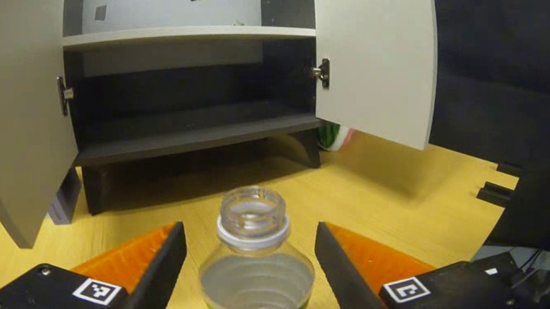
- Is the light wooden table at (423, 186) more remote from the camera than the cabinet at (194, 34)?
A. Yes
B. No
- A
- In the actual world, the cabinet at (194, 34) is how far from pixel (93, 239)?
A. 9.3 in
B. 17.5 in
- B
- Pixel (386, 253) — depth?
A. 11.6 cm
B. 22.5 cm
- A
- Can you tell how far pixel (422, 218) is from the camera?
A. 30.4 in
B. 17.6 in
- B
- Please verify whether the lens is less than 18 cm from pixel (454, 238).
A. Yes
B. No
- B
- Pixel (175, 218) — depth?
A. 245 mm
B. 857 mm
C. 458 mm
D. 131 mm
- C
